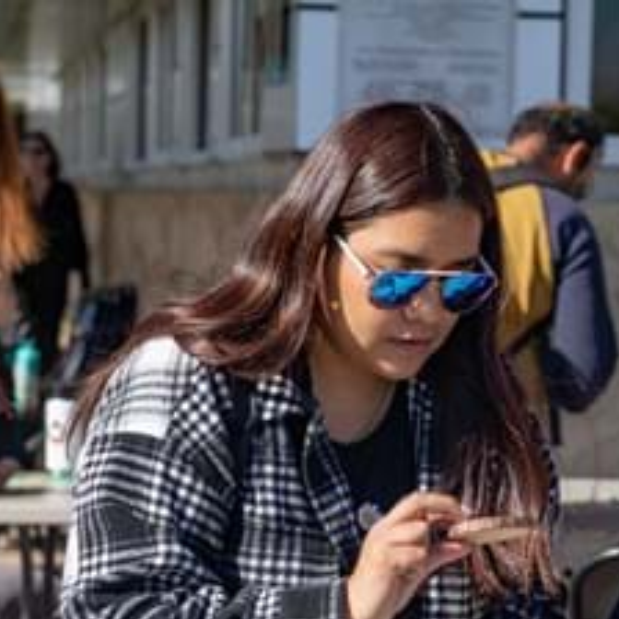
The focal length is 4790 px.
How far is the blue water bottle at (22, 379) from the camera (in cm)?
1411.0
